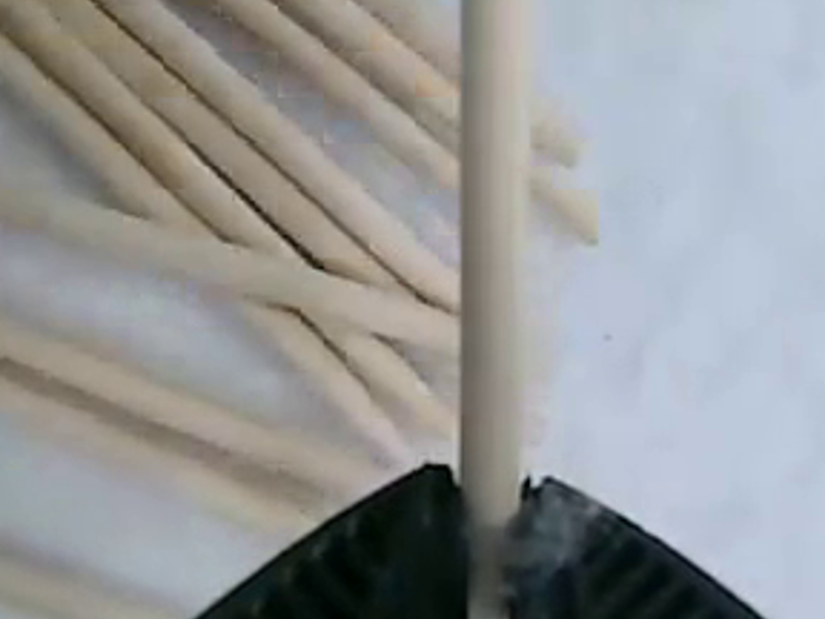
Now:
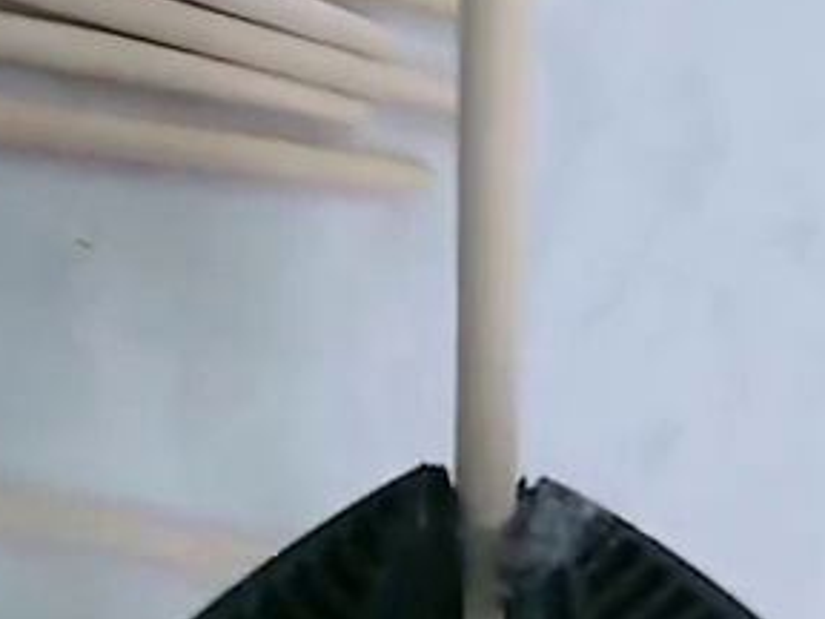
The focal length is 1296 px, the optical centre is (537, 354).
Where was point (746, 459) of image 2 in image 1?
[806, 550]
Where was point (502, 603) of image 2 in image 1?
on the gripper
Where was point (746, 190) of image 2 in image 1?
out of view
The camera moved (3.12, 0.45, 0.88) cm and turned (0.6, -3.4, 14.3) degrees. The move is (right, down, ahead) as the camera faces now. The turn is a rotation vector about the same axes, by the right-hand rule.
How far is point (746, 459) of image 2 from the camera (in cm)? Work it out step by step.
Same point in image 1: (806, 550)
Lens distortion: small
Without the rotation = (806, 550) rotated by (-0.6, 3.4, -14.3) degrees = (930, 483)
Disparity in x = 930 - 746 = 184 px
Pixels from centre = 930 - 537 = 393 px
Depth = (focal length · move right - pixels from centre · move ahead) / disparity = (1296 · 3.12 - 393 · 0.88) / 184 = (4043.52 - 345.84) / 184 = 3697.68 / 184 = 20.1 cm
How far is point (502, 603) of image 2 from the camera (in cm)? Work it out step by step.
Same point in image 1: it moves with the camera, so can't triangulate
Depth ≈ 13.3 cm
